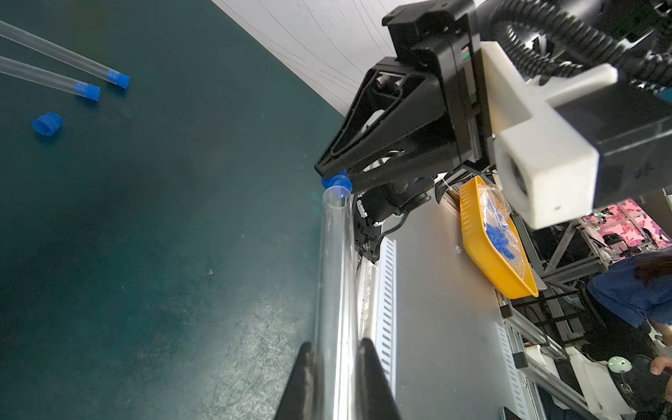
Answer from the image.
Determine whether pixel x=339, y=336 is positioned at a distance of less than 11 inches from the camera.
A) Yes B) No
A
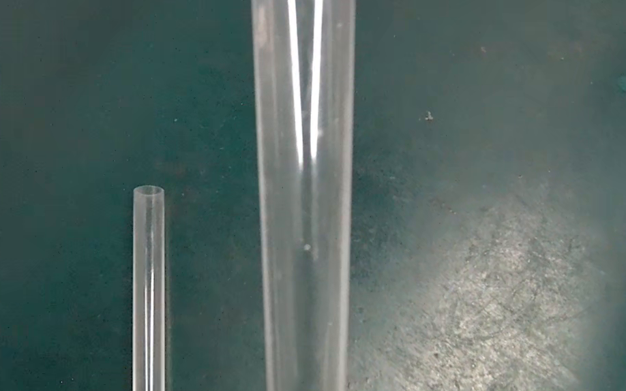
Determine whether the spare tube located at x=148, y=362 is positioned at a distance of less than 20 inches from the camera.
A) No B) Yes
B
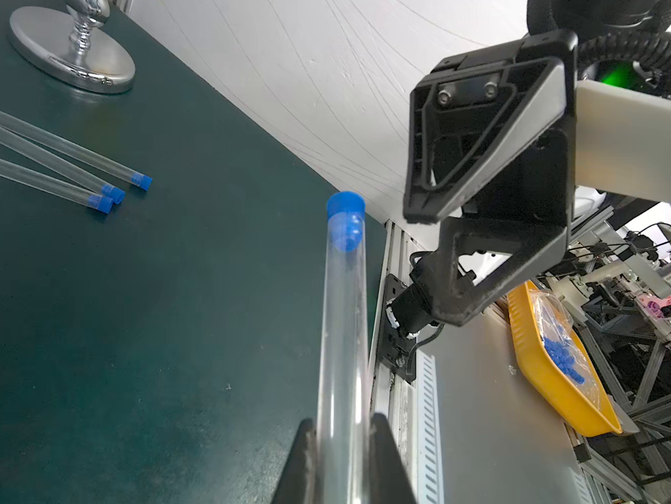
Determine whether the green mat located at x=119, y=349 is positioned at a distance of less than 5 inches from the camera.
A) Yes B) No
B
